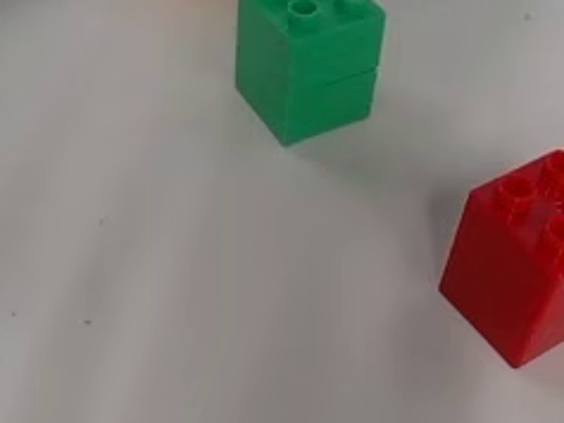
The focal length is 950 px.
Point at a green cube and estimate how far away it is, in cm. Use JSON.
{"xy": [305, 20], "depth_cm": 25.2}
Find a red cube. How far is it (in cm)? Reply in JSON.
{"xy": [543, 245], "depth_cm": 20.9}
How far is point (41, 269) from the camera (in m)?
0.247
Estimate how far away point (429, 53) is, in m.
0.308
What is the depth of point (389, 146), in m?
0.281
